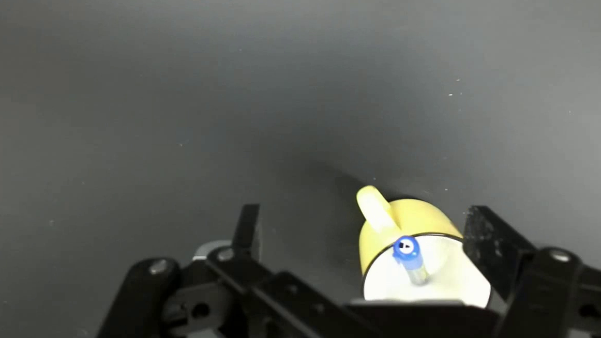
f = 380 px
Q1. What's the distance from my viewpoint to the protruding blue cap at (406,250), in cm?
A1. Depth: 24.9 centimeters.

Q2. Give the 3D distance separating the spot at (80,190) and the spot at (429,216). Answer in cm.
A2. roughly 33.0 centimeters

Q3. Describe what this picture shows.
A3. A black robot gripper is positioned around a yellow mug with a white interior, which holds a small clear item with a blue cap, above a plain dark surface.

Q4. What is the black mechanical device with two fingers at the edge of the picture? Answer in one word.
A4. Gripper

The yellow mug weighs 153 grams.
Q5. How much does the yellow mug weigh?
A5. 153 grams

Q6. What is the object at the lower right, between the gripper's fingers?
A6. A yellow mug

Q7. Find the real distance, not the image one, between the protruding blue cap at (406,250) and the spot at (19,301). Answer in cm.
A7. 43.0 centimeters or so.

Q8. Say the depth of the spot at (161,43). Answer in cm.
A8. I'd say 32.9 centimeters.

